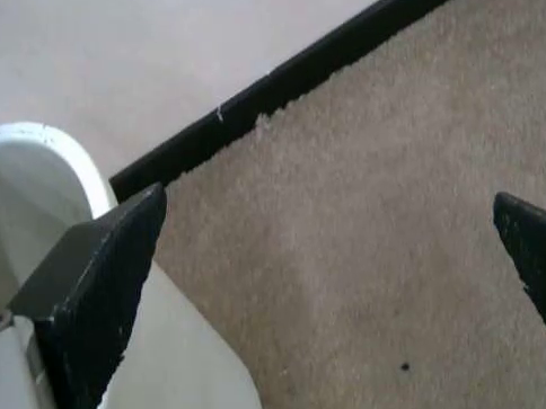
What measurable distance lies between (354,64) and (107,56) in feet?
1.046

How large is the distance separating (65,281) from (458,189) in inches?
16.00

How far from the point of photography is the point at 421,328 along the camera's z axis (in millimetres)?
359

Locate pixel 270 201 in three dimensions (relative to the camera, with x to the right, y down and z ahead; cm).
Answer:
(-0.3, -0.4, 47.7)

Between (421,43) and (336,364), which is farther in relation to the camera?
(421,43)

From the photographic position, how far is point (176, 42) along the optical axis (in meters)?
0.426

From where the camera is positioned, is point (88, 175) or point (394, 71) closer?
point (88, 175)

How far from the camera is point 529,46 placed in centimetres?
43.0

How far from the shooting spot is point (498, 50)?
0.444 m

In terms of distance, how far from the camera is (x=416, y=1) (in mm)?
486

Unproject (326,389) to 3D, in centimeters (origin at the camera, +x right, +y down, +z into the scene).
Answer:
(5.4, 13.9, 36.9)

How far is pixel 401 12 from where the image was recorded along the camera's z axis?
0.488 meters

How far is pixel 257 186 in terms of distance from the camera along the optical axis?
1.617 ft

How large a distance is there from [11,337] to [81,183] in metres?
0.132

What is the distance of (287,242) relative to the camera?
0.448 m

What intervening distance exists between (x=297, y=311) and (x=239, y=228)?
0.118 m

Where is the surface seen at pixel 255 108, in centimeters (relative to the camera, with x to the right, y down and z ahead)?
(-2.4, -10.1, 51.2)

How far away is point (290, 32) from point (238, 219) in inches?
7.64

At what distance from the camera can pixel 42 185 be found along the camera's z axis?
0.827 feet

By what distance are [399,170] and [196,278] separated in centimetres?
27.1

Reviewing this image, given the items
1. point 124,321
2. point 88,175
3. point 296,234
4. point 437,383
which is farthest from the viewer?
point 296,234

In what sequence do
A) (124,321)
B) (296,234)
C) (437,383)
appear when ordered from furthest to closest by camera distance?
(296,234) > (437,383) > (124,321)

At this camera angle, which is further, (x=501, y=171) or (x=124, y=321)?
(x=501, y=171)
